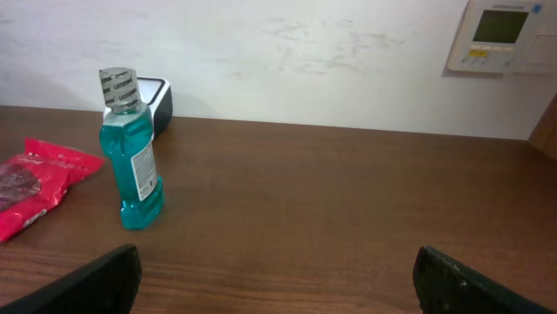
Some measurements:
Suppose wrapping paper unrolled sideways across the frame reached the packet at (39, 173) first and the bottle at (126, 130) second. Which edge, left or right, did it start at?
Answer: Left.
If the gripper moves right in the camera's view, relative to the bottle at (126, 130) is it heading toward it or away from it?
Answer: Away from it.
